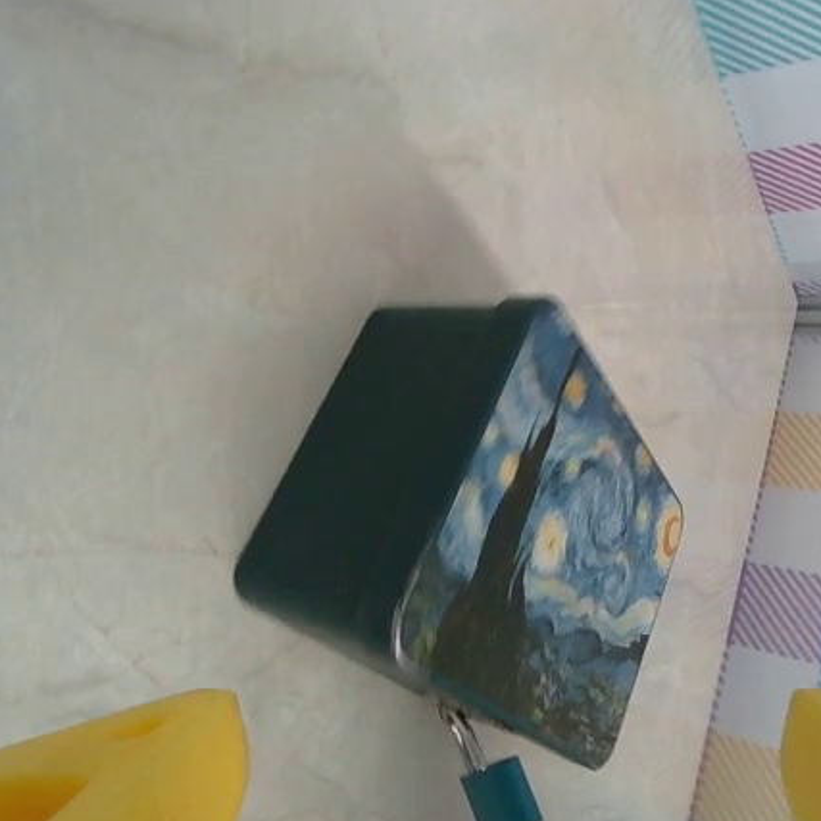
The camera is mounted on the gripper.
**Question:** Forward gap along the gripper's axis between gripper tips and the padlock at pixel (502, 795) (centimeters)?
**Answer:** ~11.8 centimeters

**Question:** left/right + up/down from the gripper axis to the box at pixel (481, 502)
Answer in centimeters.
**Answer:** left by 0.8 centimeters, down by 4.4 centimeters

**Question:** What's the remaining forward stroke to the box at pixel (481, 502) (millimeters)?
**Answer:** ~131 millimeters

